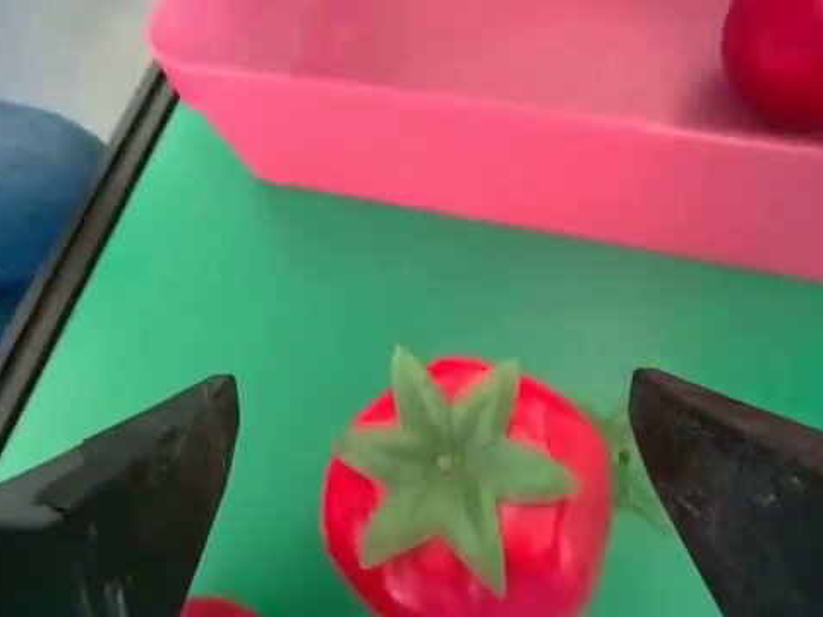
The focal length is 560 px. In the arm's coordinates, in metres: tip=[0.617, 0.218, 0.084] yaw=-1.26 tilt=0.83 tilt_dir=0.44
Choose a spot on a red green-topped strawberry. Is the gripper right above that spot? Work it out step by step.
Red green-topped strawberry: pixel (462, 485)
Spot straight below the gripper: (426, 415)
Offset right in the picture ≈ 0.006 m
Offset up in the picture ≈ -0.014 m
Picture right, in the arm's axes = (cos(yaw), sin(yaw)) = (cos(-1.26), sin(-1.26)) = (0.306, -0.952)
Picture up, in the arm's axes = (-sin(yaw), cos(yaw)) = (0.952, 0.306)
Move = offset right * picture right + offset up * picture up = 0.006 * (0.306, -0.952) + (-0.014) * (0.952, 0.306) = (-0.011, -0.010) m
Target = tip + move = (0.617, 0.218) + (-0.011, -0.010) = (0.606, 0.208) m
Distance to move = sqrt((-0.011)^2 + (-0.010)^2) = 0.015 m
Lined up (within 0.02 m)? 0.015 < 0.02, so yes
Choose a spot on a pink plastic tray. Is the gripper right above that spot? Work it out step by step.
Pink plastic tray: pixel (544, 156)
Spot straight below the gripper: (426, 415)
Offset right in the picture ≈ 0.034 m
Offset up in the picture ≈ 0.074 m
Picture right, in the arm's axes = (cos(yaw), sin(yaw)) = (cos(-1.26), sin(-1.26)) = (0.306, -0.952)
Picture up, in the arm's axes = (-sin(yaw), cos(yaw)) = (0.952, 0.306)
Move = offset right * picture right + offset up * picture up = 0.034 * (0.306, -0.952) + 0.074 * (0.952, 0.306) = (0.081, -0.010) m
Target = tip + move = (0.617, 0.218) + (0.081, -0.010) = (0.698, 0.208) m
Distance to move = sqrt(0.081^2 + (-0.010)^2) = 0.082 m
Lined up (within 0.02 m)? 0.082 >= 0.02, so no
